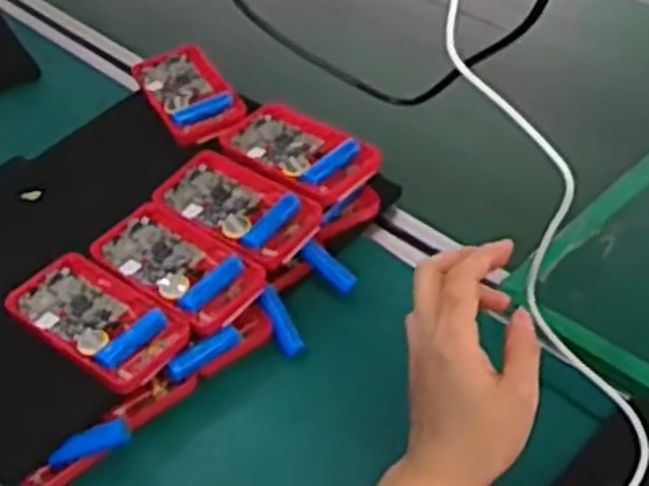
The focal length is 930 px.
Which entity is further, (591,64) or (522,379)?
(591,64)

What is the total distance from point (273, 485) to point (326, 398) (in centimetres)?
6.6

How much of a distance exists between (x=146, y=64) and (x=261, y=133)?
0.154 metres

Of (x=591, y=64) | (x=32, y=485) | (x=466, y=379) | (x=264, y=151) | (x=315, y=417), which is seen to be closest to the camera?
(x=466, y=379)

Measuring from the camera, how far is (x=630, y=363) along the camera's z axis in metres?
0.591

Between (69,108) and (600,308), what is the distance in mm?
542

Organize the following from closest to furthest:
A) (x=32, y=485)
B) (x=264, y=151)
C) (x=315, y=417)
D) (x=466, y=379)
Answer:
(x=466, y=379)
(x=32, y=485)
(x=315, y=417)
(x=264, y=151)

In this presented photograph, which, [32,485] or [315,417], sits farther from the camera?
[315,417]

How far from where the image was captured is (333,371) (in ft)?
2.069

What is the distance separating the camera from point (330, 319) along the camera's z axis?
64.9cm

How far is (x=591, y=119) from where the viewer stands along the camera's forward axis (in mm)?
1032

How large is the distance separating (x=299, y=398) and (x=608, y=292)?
8.64 inches

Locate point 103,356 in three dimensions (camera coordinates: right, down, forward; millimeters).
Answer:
(-137, 71, 576)

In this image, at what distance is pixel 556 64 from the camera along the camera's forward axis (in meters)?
1.020

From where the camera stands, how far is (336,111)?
0.949 meters

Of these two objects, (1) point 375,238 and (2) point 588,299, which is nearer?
(2) point 588,299

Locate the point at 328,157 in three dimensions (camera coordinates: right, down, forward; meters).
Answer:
(0.003, -0.062, 0.675)

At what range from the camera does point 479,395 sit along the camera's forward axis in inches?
18.88

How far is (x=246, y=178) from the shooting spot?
0.684 m

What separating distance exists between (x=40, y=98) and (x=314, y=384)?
0.438m

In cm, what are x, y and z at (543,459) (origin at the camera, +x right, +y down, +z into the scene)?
(12.7, 12.5, 54.9)

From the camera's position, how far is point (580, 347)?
58.5 cm

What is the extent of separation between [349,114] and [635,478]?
1.701ft
